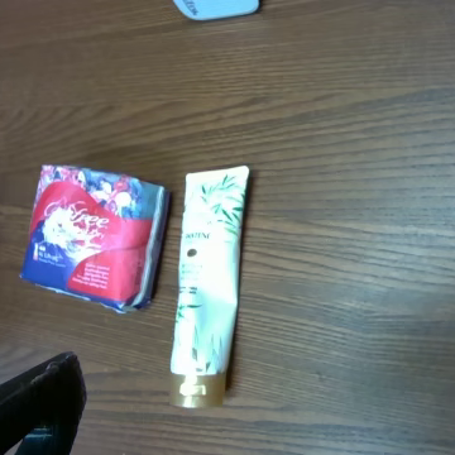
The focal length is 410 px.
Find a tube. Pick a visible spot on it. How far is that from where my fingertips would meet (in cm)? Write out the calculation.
Where the fingertips would meet: pixel (278, 376), depth ~ 9.5 cm
Tube: pixel (216, 187), depth ~ 38.2 cm
Ahead = object depth - fingertip depth = 38.2 - 9.5 = 28.7 cm
Right of the fingertips ~ -5.8 cm
Down from the fingertips ~ -7.0 cm
Distance = sqrt(ahead**2 + right**2 + down**2) = sqrt(28.7**2 + (-5.8)**2 + (-7.0)**2) = 30.1 cm
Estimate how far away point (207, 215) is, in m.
0.375
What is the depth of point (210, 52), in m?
0.433
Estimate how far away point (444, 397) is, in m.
0.318
